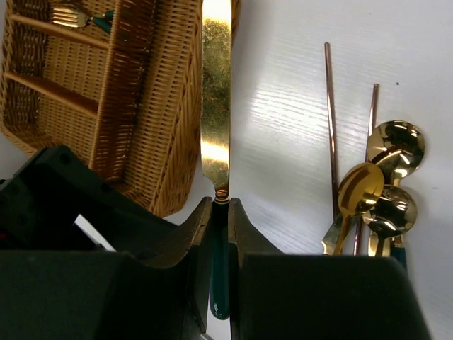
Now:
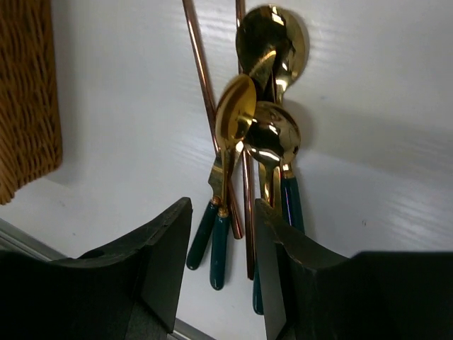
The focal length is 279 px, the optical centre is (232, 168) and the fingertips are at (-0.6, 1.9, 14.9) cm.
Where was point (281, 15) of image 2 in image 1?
[409, 127]
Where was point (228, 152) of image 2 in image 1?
[347, 219]
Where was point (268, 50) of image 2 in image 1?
[395, 149]
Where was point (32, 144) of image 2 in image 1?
[176, 189]
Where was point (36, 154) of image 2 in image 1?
[175, 197]
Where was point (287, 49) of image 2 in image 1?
[410, 150]
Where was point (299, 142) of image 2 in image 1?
[414, 219]
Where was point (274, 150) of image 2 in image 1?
[394, 222]
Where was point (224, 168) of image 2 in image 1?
[341, 231]
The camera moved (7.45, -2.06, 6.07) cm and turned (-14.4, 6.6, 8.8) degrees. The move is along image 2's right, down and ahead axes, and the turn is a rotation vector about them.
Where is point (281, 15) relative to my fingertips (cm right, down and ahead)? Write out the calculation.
Same point in image 1: (409, 127)
Lens distortion: small
With the camera's turn undone = (409, 127) rotated by (14.4, -6.6, -8.8) degrees = (365, 31)
Shift in x = 365 - 281 = 84 px
Pixels from centre = 365 - 232 = 133 px
Depth = (focal length · move right - pixels from centre · move ahead) / shift = (279 · 7.45 - 133 · 6.07) / 84 = (2078.55 - 807.31) / 84 = 1271.24 / 84 = 15.1 cm
Right of the camera = (x - centre x) · depth / focal length = (281 - 232) · 15.1 / 279 = 2.7 cm
Down from the camera = (y - centre y) · depth / focal length = (15 - 168) · 15.1 / 279 = -8.3 cm
From the fingertips = (right, down, depth) - fingertips = (2.7, -8.3, 15.1) - (-0.6, 1.9, 14.9) = (3.3, -10.2, 0.2) cm
Between the fingers? no
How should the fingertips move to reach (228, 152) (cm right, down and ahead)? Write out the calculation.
Same point in image 1: (347, 219)
Lens distortion: small
With the camera's turn undone = (347, 219) rotated by (14.4, -6.6, -8.8) degrees = (311, 133)
Shift in x = 311 - 228 = 83 px
Pixels from centre = 311 - 232 = 79 px
Depth = (focal length · move right - pixels from centre · move ahead) / shift = (279 · 7.45 - 79 · 6.07) / 83 = (2078.55 - 479.53) / 83 = 1599.02 / 83 = 19.3 cm
Right of the camera = (x - centre x) · depth / focal length = (228 - 232) · 19.3 / 279 = -0.3 cm
Down from the camera = (y - centre y) · depth / focal length = (152 - 168) · 19.3 / 279 = -1.1 cm
From the fingertips = (right, down, depth) - fingertips = (-0.3, -1.1, 19.3) - (-0.6, 1.9, 14.9) = (0.3, -3.0, 4.4) cm
Between the fingers? no
